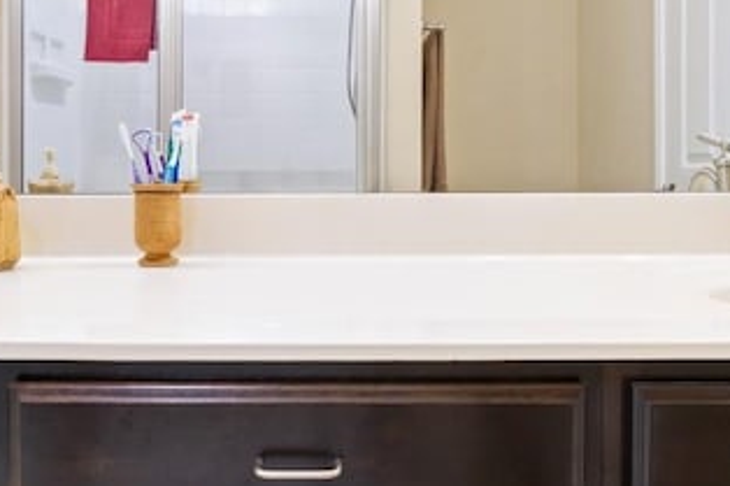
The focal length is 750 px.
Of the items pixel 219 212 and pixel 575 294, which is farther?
pixel 219 212

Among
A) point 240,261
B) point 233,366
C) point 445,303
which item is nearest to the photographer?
point 233,366

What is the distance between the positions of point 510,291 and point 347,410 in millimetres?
396

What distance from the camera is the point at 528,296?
99 centimetres

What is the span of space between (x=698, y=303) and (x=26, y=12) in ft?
3.59

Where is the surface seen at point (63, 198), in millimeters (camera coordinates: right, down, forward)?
(-507, -75, 1212)

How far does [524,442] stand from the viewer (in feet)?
2.35

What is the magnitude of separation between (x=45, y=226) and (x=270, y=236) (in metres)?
0.38

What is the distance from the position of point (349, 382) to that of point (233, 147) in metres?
0.64

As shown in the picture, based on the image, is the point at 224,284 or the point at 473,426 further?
the point at 224,284

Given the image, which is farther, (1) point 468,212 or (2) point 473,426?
(1) point 468,212

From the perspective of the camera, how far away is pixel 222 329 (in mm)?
737

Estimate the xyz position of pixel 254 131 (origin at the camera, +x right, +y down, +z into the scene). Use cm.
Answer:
(-19, -19, 123)

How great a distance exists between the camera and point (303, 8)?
1220 mm

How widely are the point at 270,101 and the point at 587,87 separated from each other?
0.54 meters

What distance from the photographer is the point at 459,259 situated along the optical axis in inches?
49.8

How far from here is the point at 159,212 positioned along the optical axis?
115cm

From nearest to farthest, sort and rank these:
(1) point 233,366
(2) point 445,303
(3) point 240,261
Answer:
(1) point 233,366, (2) point 445,303, (3) point 240,261

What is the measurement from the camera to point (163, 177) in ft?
3.85

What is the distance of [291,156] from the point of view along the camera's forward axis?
1.25m

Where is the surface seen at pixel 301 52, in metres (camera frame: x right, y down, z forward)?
(-0.11, -0.32, 1.23)

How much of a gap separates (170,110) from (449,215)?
19.7 inches

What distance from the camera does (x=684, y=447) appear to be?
2.38 feet
